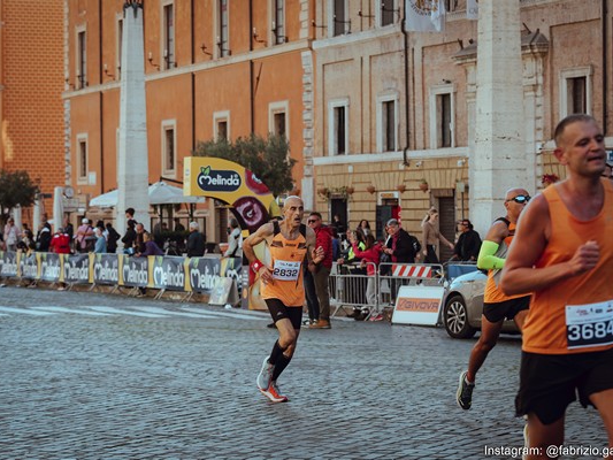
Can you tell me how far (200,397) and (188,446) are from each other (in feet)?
10.1

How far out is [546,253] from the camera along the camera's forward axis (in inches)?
279

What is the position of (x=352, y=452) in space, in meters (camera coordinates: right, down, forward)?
(0.29, 1.43, 10.27)

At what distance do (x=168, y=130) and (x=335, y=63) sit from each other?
39.7ft

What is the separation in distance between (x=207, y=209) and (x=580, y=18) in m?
19.5

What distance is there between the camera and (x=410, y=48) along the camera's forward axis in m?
44.5

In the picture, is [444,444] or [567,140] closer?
[567,140]

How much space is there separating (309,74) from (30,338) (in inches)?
1133

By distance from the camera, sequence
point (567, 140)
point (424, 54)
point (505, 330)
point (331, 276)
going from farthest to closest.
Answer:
point (424, 54) > point (331, 276) > point (505, 330) > point (567, 140)

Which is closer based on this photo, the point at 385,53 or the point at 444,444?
the point at 444,444

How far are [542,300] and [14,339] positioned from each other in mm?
15007

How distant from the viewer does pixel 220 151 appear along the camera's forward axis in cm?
4772

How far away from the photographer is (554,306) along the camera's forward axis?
23.2ft

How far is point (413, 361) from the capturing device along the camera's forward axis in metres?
17.4

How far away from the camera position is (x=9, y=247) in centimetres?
4908

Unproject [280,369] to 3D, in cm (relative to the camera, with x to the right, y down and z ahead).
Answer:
(-23, 119, 1368)

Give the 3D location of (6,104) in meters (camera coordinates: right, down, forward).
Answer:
(-14.20, -5.96, 75.80)

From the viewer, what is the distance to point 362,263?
27017 mm

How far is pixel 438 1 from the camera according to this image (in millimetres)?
40160

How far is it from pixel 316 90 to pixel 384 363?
32.5 m

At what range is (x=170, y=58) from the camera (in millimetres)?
58026

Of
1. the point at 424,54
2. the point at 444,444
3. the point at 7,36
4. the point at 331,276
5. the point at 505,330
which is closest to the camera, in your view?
the point at 444,444

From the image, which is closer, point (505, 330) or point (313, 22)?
point (505, 330)
